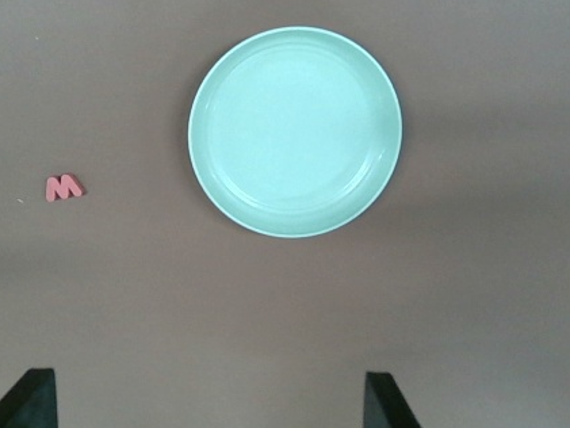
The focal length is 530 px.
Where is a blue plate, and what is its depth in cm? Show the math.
Pixel: (295, 122)
Opposite edges: (218, 208), (370, 56)
Span in the image = √((370 − 218)² + (208 − 56)²) = 215 px
True span ≈ 19.7 cm
Distance = focal length × true span / span in the image = 530 × 19.7 / 215 = 48.6 cm
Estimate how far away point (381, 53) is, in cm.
48.9
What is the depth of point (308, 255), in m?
0.551
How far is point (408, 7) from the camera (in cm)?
47.7
